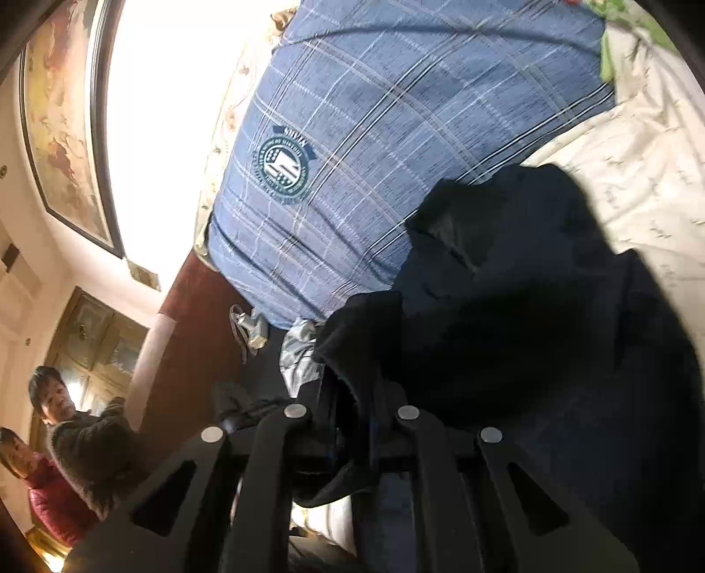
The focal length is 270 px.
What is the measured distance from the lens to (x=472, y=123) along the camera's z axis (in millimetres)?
280

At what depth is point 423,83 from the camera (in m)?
0.274

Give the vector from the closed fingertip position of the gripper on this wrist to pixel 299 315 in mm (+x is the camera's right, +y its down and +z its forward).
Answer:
(-140, 31, 615)

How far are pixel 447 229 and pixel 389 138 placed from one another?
0.538ft

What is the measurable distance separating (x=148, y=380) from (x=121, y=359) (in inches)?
84.24

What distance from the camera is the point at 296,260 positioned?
614mm

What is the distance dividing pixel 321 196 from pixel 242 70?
0.486 m

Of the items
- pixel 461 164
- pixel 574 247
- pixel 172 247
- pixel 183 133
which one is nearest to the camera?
pixel 574 247

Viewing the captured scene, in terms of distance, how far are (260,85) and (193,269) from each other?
794mm

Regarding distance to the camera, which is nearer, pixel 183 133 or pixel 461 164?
pixel 461 164

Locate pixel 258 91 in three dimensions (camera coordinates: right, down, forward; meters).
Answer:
(-0.171, -0.374, 0.388)

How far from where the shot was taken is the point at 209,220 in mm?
748

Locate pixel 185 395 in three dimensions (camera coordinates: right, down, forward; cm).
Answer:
(-56.4, 36.0, 75.9)

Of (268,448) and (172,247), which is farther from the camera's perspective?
(172,247)

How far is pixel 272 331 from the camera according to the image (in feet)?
2.774

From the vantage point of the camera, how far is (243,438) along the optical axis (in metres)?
0.071

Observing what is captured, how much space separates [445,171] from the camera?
0.345 metres

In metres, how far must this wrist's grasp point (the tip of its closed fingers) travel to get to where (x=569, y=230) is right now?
0.235

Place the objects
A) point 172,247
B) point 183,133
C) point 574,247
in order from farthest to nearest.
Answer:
point 172,247 > point 183,133 > point 574,247

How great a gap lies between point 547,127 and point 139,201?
151.9cm

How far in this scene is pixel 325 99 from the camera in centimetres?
34.8

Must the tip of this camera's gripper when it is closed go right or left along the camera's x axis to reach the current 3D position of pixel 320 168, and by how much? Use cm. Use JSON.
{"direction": "left", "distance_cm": 5.3}

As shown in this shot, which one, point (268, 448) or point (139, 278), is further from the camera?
point (139, 278)

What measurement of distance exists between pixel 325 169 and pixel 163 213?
3.492 feet

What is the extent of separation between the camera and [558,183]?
0.192 m

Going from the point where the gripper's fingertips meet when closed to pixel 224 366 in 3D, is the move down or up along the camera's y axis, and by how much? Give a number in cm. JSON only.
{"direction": "down", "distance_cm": 23.7}

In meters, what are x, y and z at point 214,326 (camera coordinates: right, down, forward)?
(-0.500, 0.133, 0.912)
